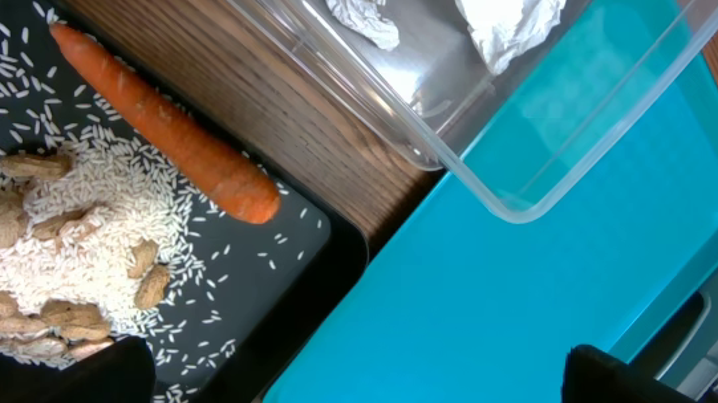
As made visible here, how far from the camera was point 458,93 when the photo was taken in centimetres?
26.7

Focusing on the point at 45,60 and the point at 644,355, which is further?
the point at 644,355

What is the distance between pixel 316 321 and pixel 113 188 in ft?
0.454

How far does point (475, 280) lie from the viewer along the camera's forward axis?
32.6cm

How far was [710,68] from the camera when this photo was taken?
339mm

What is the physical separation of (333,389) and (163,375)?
11.9 centimetres

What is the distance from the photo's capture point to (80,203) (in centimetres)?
21.4

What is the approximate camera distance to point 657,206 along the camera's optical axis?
1.206 feet

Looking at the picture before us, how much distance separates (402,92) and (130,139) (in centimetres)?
15.0

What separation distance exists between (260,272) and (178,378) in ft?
0.286

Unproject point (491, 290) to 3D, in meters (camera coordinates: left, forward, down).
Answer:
(-0.104, 0.335, 0.070)

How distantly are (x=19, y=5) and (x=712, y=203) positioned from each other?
52.1cm

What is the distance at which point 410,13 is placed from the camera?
245 millimetres

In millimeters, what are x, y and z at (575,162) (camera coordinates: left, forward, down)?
(-95, 189, -17)

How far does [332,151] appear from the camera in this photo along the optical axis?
0.259 meters

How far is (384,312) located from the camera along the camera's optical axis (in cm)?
30.7

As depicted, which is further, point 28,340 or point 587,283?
point 587,283

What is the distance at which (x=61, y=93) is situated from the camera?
0.201 metres

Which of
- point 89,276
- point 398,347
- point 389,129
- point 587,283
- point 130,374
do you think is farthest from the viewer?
point 587,283

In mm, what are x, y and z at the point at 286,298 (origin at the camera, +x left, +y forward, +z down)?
(47, 276, 63)

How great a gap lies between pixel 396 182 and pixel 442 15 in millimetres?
103

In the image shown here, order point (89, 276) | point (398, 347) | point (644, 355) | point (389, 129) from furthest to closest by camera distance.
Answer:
point (644, 355)
point (398, 347)
point (389, 129)
point (89, 276)

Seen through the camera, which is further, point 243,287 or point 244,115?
point 243,287
